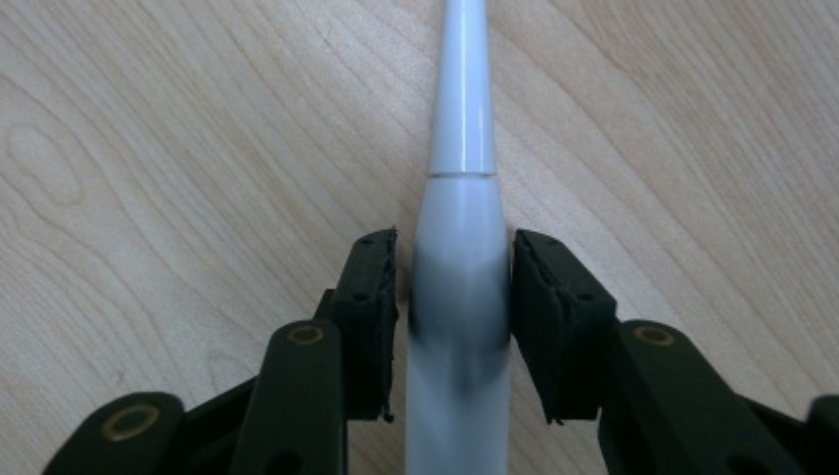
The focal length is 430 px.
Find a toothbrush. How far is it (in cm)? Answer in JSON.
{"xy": [458, 327], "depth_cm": 8.4}
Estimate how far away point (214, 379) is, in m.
0.116
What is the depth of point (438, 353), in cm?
8.5
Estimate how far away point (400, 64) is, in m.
0.109
